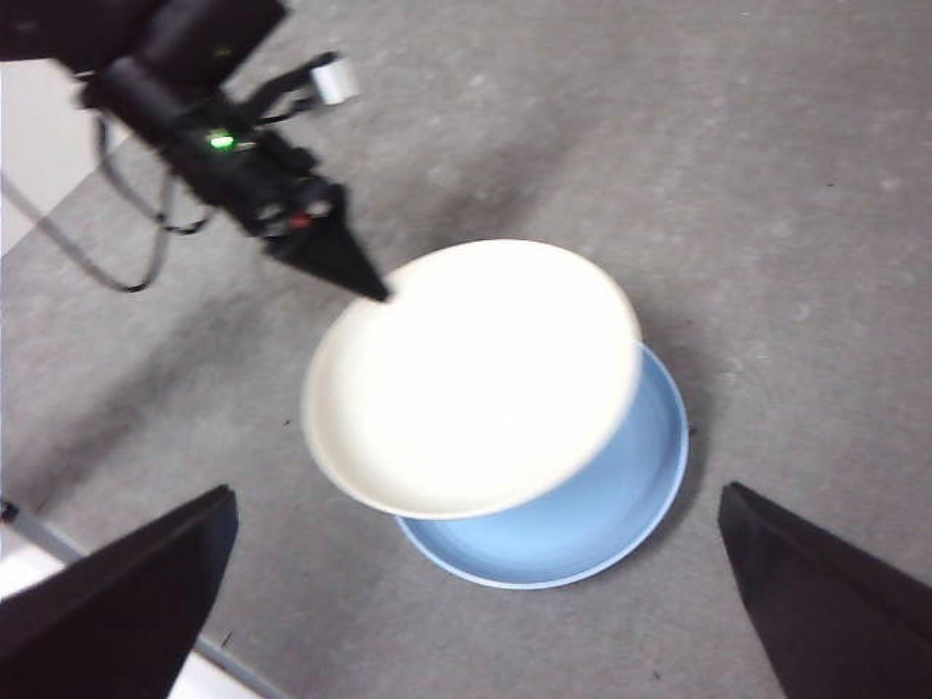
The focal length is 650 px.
Input: Gripper needs to line up with the blue plate at (x=558, y=539). Right or left?
A: left
B: right
Output: B: right
Input: To get to the blue plate at (x=558, y=539), what vertical direction in the photo does the white plate at (x=463, y=393) need to move in?
A: down
B: up
Output: A: down
